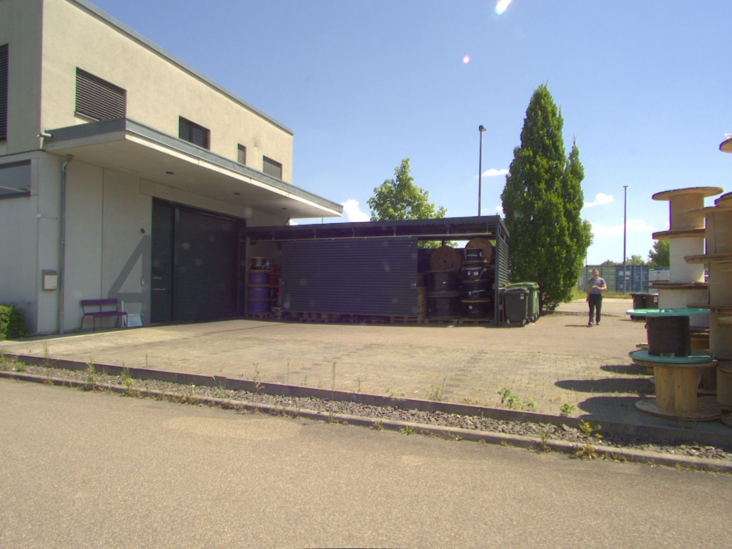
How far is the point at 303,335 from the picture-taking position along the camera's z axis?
12.5 meters

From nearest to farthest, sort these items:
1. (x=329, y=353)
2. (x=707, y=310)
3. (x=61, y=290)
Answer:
(x=707, y=310) → (x=329, y=353) → (x=61, y=290)

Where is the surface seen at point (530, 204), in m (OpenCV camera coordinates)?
(6.72, -2.77, 18.81)

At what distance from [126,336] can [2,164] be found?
609 cm

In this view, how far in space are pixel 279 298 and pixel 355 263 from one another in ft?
14.5

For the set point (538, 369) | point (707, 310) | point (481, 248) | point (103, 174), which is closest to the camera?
point (707, 310)

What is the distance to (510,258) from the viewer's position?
19.4 metres

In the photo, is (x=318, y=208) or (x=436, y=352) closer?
(x=436, y=352)

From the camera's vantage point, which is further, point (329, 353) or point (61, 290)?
point (61, 290)

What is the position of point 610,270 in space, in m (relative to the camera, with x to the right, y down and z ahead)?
(21.94, -0.35, 41.35)

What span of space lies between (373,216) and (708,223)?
22114mm

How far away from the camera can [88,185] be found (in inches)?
504

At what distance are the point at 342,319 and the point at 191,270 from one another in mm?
6157

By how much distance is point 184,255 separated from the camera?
55.0 ft

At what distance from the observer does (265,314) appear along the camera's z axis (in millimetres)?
19220

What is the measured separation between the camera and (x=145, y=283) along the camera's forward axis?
47.9 feet

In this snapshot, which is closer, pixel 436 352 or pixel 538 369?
pixel 538 369

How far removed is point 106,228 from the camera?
1331cm

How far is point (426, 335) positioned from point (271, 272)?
32.0ft

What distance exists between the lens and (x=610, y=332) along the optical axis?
42.9 feet

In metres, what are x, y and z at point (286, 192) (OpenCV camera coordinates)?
(-3.05, -3.00, 17.12)

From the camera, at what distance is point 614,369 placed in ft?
25.4

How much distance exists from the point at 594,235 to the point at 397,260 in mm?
21401
